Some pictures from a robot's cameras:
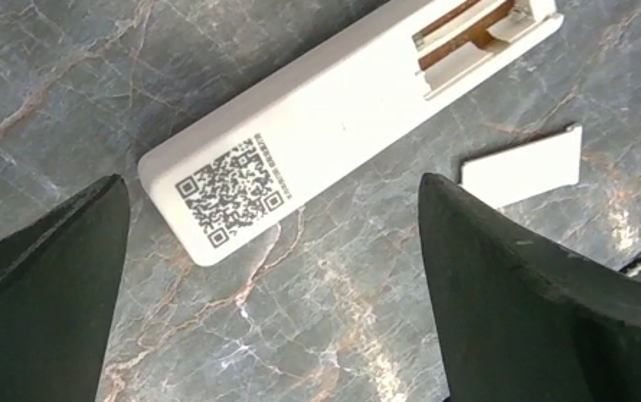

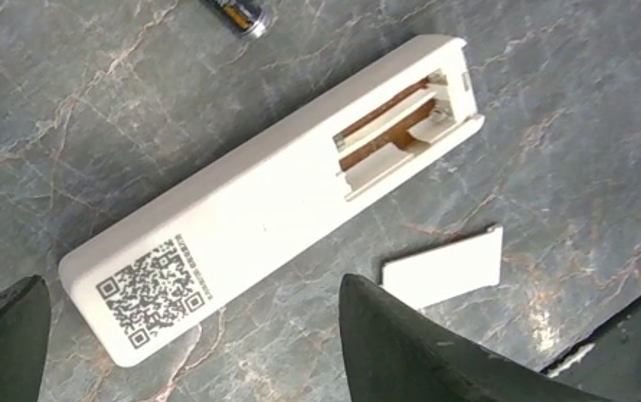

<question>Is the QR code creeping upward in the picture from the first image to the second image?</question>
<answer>No</answer>
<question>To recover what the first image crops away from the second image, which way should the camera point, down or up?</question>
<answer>Up</answer>
